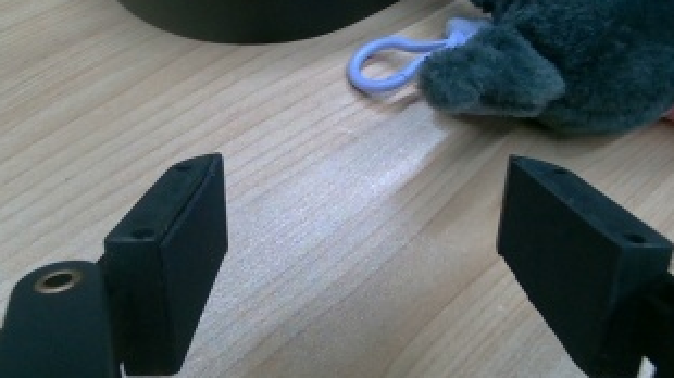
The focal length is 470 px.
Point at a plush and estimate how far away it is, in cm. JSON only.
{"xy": [585, 61], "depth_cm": 13.4}
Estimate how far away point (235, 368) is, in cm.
11.8
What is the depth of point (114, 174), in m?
0.152
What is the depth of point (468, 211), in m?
0.145
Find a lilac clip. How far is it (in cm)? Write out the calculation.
Pixel: (405, 44)
Edge pixels: (351, 81), (475, 19)
Span in the image = sqrt((475 - 351)**2 + (81 - 19)**2) = 139 px
True span ~ 5.4 cm
Depth = focal length * true span / span in the image = 470 * 5.4 / 139 = 18.3 cm
